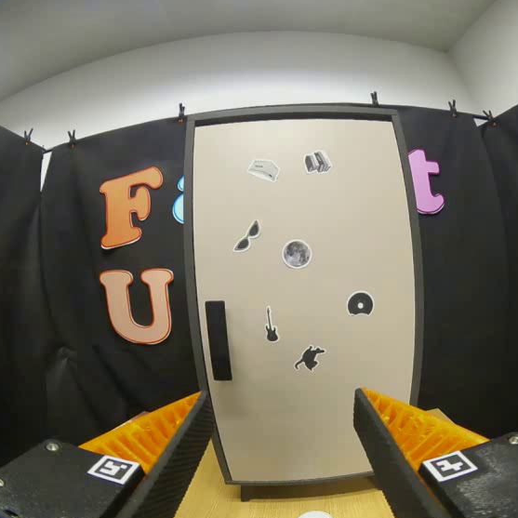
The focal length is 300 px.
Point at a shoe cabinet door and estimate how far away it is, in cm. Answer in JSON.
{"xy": [304, 294], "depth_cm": 48.1}
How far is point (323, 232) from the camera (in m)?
0.478
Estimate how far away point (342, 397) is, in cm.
48.5
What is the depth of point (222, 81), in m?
1.148
